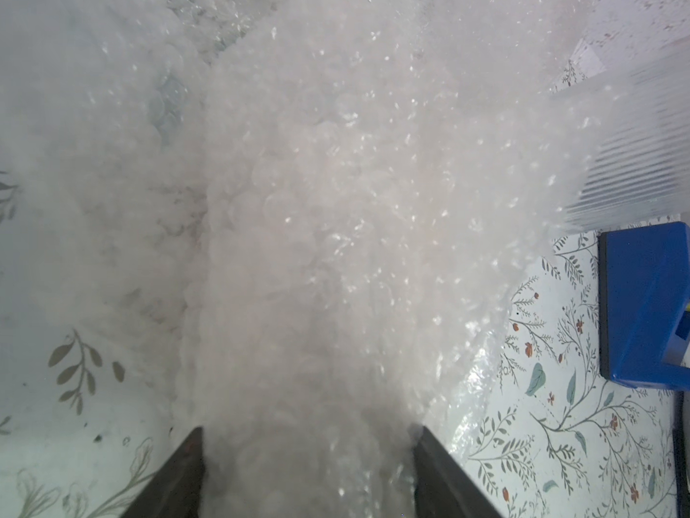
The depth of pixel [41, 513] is 4.1 inches.
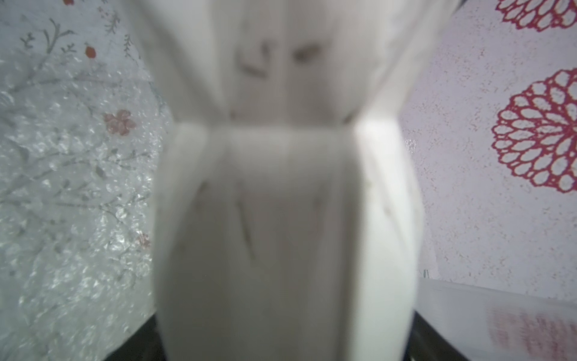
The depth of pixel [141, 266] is 5.5 inches.
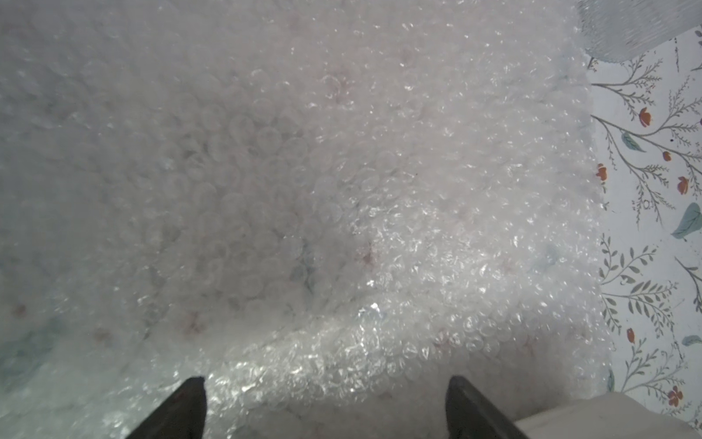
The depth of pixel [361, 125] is 5.4 inches.
